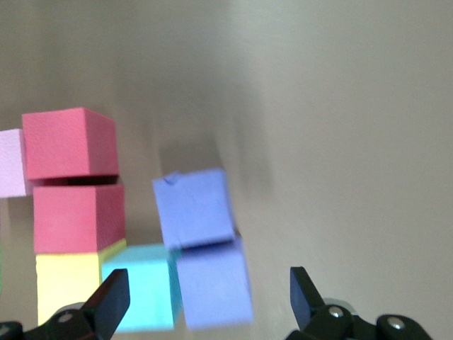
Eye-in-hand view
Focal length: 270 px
Prompt: Along the approach axis only, how far from the fingertips to the light blue block at pixel <156, 301>?
Response: 6.8 cm

Prompt: How far do the fingertips need to slide left or right to match up with the pale pink block at pixel <15, 184>?
Response: left: 17.8 cm

Prompt: Horizontal and vertical move so the jaws point at the light blue block at pixel <156, 301>?
Response: left: 5.1 cm / down: 6.3 cm

Prompt: How far is the purple block at pixel <213, 275> from the end of the gripper fingers?
Response: 7.7 cm

Prompt: What advance is still needed to bring the fingertips level with the pale pink block at pixel <15, 184>?
Response: 8.5 cm

